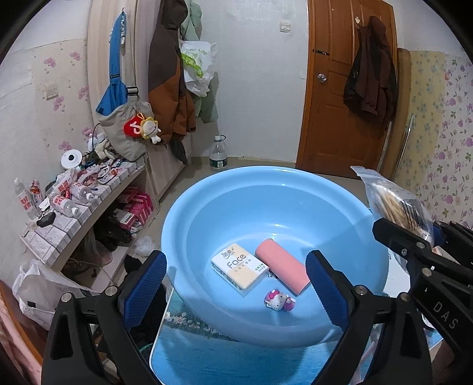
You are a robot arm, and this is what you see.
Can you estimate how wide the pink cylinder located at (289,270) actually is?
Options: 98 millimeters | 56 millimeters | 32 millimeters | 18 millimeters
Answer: 32 millimeters
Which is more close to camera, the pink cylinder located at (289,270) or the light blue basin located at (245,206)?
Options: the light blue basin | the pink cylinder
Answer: the pink cylinder
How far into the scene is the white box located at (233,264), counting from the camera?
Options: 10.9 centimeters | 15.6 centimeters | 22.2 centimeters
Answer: 22.2 centimeters
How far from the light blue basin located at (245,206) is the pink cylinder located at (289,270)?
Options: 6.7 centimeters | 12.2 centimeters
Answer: 12.2 centimeters
